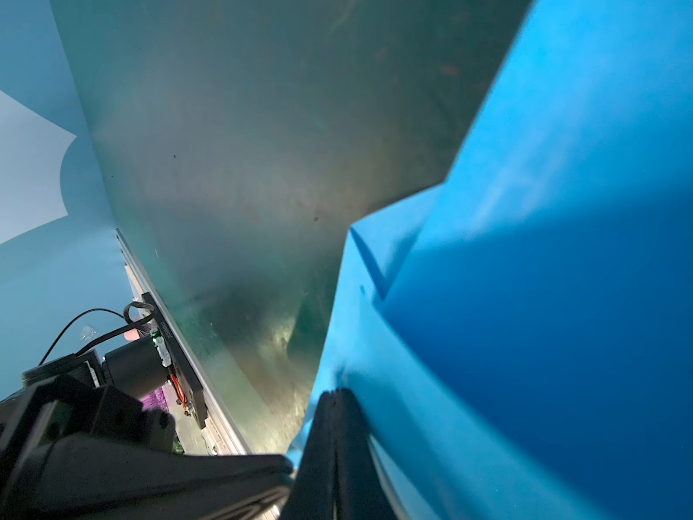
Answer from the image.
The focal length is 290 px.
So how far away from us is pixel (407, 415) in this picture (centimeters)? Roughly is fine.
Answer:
8 centimeters
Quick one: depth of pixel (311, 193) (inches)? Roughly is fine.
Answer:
3 inches
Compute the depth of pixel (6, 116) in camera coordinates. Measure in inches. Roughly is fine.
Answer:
15 inches
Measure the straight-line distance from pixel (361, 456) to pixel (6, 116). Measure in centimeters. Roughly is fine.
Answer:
64 centimeters
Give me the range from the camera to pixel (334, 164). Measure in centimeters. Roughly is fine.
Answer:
7 centimeters
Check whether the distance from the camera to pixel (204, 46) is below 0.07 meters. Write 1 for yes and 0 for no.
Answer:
0
